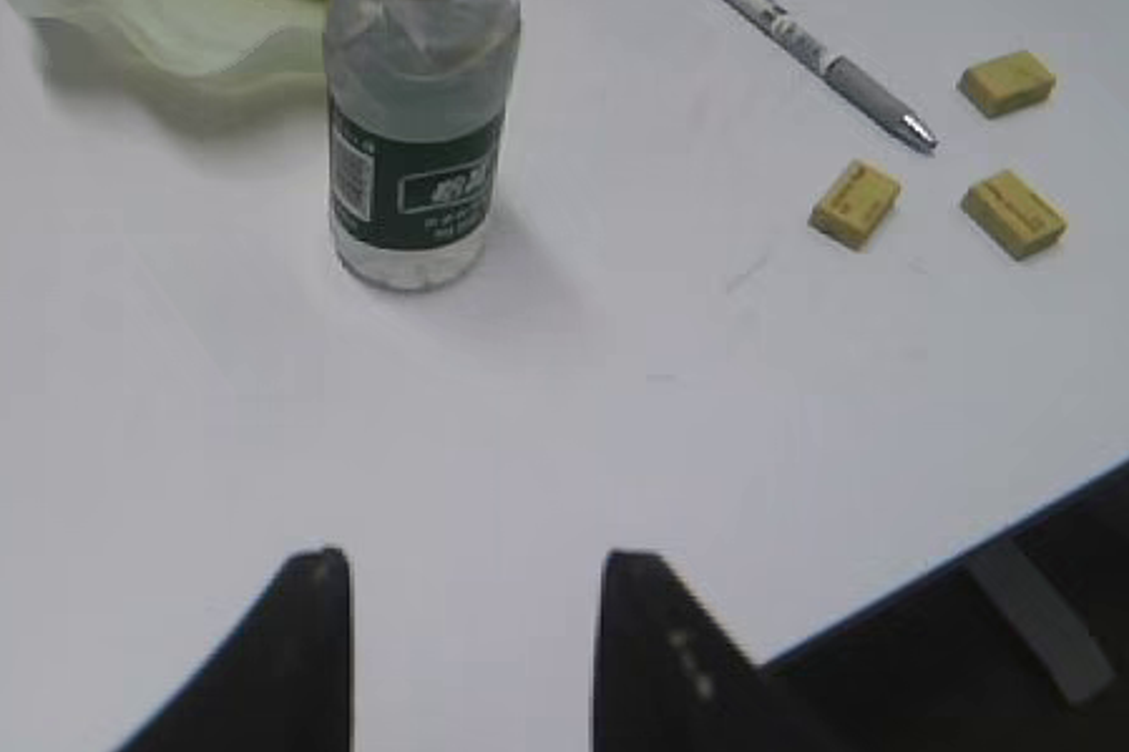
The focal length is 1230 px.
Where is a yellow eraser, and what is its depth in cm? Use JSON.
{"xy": [1017, 217], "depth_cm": 46.2}
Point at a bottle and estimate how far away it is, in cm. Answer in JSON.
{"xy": [421, 38], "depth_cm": 35.2}
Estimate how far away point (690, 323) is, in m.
0.435
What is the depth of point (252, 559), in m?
0.370
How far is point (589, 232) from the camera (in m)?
0.459
